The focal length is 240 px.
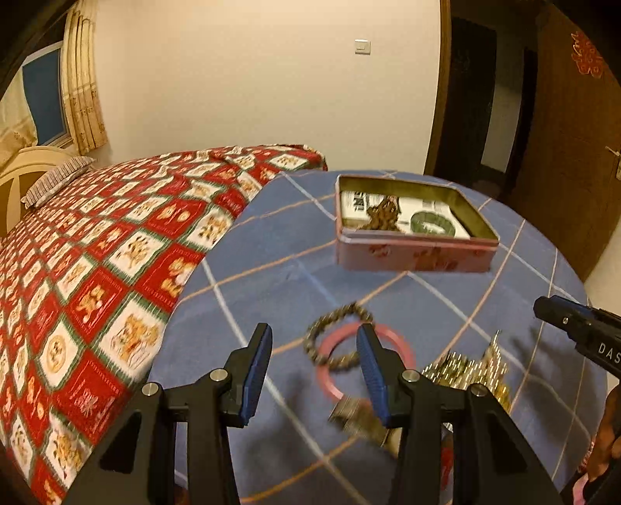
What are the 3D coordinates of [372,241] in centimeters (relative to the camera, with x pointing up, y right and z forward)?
(2.6, 5.8, 22.8)

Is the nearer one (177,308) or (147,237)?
(177,308)

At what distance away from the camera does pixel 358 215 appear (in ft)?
1.081

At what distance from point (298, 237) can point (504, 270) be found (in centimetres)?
28.3

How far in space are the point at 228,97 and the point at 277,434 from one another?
177.3cm

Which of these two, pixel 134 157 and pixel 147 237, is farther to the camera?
pixel 134 157

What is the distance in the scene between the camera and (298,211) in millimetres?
327

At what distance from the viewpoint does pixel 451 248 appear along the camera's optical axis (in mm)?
224

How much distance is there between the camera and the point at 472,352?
171mm

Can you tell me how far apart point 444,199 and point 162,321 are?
0.433 meters

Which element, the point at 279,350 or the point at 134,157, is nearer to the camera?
the point at 279,350

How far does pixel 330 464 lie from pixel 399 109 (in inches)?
59.50

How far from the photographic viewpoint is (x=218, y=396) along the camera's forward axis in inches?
2.73

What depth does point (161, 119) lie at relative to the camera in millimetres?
1410

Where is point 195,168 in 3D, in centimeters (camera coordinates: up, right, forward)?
(23.7, -28.1, 48.9)

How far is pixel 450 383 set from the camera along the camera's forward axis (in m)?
0.135

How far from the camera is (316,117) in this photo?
1255mm
